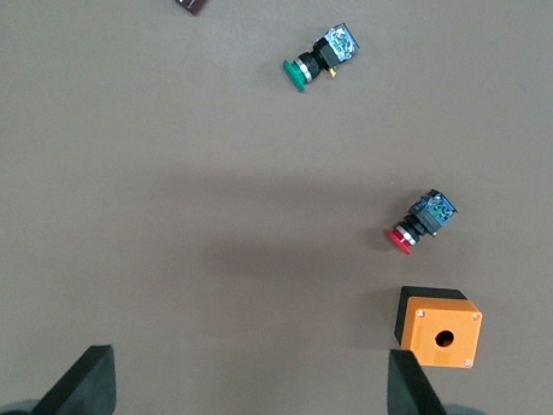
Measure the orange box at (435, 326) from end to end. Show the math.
Real size ~ 9.3 cm
Opposite edges: (397, 324), (478, 330)
Size in pixels = sqrt((478 - 397)**2 + (330 - 324)**2) = 81 px
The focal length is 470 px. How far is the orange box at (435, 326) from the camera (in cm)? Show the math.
Depth = focal length * real size / size in pixels = 470 * 9.3 / 81 = 54.0 cm
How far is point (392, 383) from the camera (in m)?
0.147
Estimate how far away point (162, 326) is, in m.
0.585
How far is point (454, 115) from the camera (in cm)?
53.7
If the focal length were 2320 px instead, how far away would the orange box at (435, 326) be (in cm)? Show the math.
Depth = focal length * real size / size in pixels = 2320 * 9.3 / 81 = 266.4 cm
